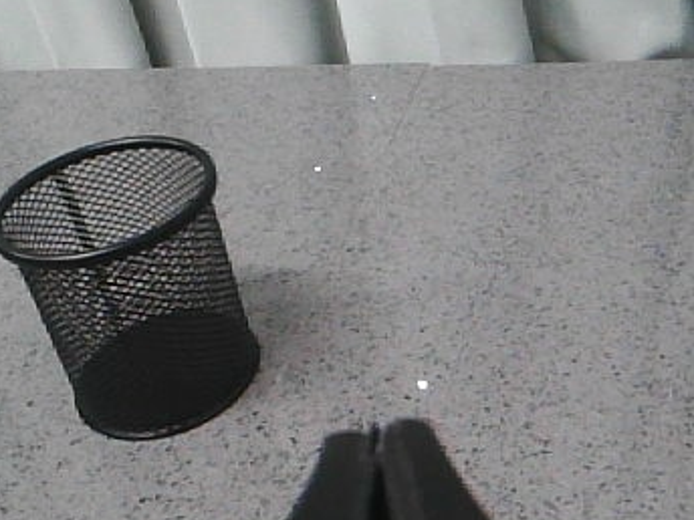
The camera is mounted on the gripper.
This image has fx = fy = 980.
<question>Is the spot at column 61, row 95 more remote from the camera than the bucket at column 128, row 285?
(A) No
(B) Yes</question>
<answer>(B) Yes</answer>
<question>Which is the more faraway one, the spot at column 255, row 343 or the spot at column 289, row 134?
(A) the spot at column 255, row 343
(B) the spot at column 289, row 134</question>
<answer>(B) the spot at column 289, row 134</answer>
<question>Report the depth value at the spot at column 182, row 428.
(A) 113 millimetres
(B) 215 millimetres
(C) 409 millimetres</question>
<answer>(C) 409 millimetres</answer>
<question>Next: the spot at column 230, row 482 or the spot at column 456, row 99, which is closer to the camera?
(A) the spot at column 456, row 99
(B) the spot at column 230, row 482</question>
<answer>(B) the spot at column 230, row 482</answer>
